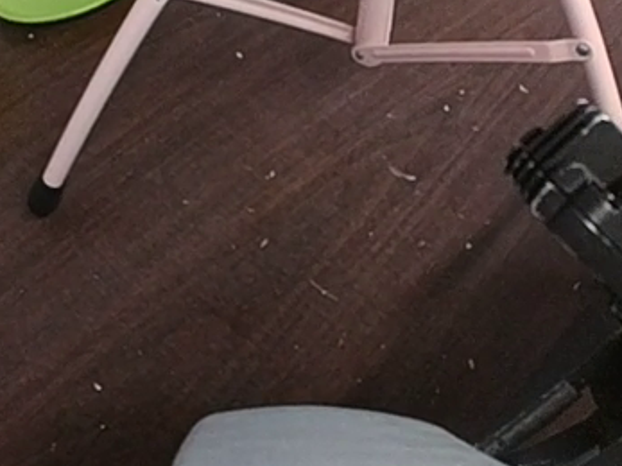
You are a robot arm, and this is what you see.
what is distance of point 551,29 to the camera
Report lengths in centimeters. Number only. 45.8
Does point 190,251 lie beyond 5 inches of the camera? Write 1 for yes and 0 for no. 1
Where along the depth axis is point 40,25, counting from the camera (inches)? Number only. 17.6
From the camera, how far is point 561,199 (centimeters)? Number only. 11.4
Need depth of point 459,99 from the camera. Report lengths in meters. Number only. 0.406
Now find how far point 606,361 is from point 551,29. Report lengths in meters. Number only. 0.376
